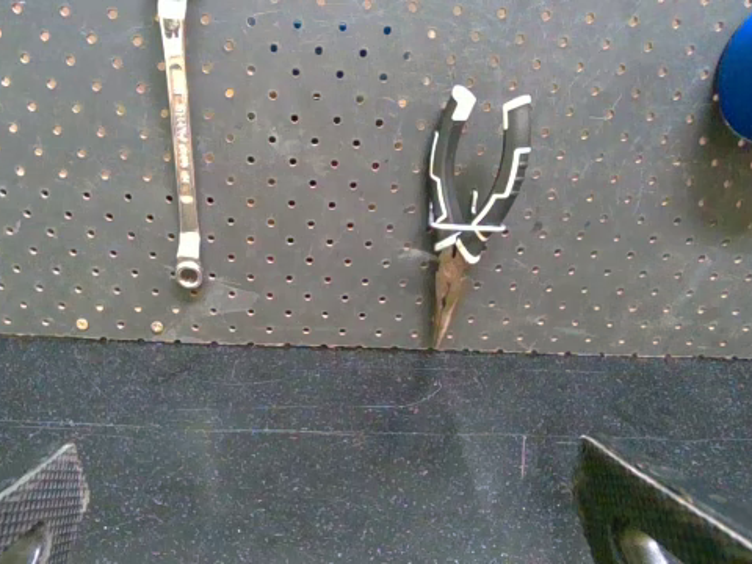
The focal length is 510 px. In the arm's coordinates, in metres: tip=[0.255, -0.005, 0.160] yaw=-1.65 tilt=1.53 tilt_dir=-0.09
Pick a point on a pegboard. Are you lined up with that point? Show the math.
Pegboard: at (2, 213)
Where the gripper would land if lowered straight down: below the picture
Gap right in the picture ≈ -0.211 m
Gap up in the picture ≈ 0.225 m
Picture right, in the arm's axes = (cos(yaw), sin(yaw)) = (cos(-1.65), sin(-1.65)) = (-0.079, -0.997)
Picture up, in the arm's axes = (-sin(yaw), cos(yaw)) = (0.997, -0.079)
Move = gap right × picture right + gap up × picture up = -0.211 × (-0.079, -0.997) + 0.225 × (0.997, -0.079) = (0.241, 0.193) m
Goal = tip + move = (0.255, -0.005) + (0.241, 0.193) = (0.496, 0.188) m
Length of the move = √(0.241² + 0.193²) = 0.309 m
Lined up (within 0.02 m)? 0.309 ≥ 0.02, so no
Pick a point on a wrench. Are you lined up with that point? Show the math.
Wrench: at (173, 44)
Where the gripper would land if lowered straight down: below the picture
Gap right in the picture ≈ -0.097 m
Gap up in the picture ≈ 0.233 m
Picture right, in the arm's axes = (cos(yaw), sin(yaw)) = (cos(-1.65), sin(-1.65)) = (-0.079, -0.997)
Picture up, in the arm's axes = (-sin(yaw), cos(yaw)) = (0.997, -0.079)
Move = gap right × picture right + gap up × picture up = -0.097 × (-0.079, -0.997) + 0.233 × (0.997, -0.079) = (0.240, 0.078) m
Goal = tip + move = (0.255, -0.005) + (0.240, 0.078) = (0.495, 0.073) m
Length of the move = √(0.240² + 0.078²) = 0.252 m
Lined up (within 0.02 m)? 0.252 ≥ 0.02, so no
